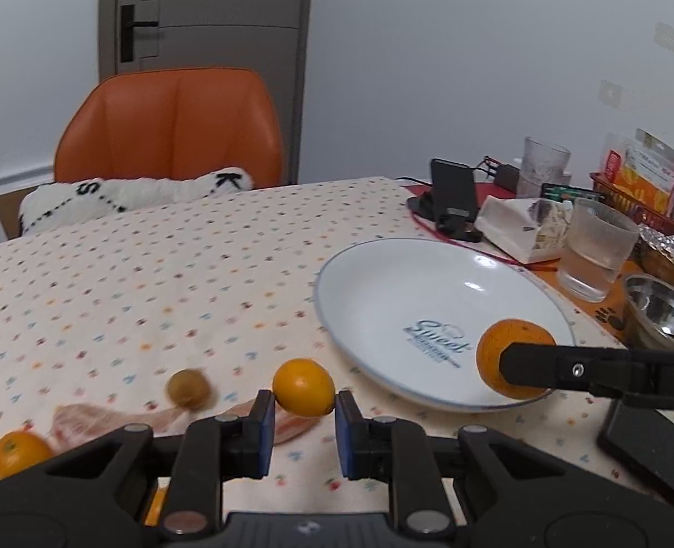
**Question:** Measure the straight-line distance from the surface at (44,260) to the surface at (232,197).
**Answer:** 25.9cm

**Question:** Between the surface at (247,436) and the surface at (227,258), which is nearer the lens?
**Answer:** the surface at (247,436)

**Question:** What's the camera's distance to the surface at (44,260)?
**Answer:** 36.3cm

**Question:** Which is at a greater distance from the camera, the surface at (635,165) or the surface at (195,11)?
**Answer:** the surface at (195,11)

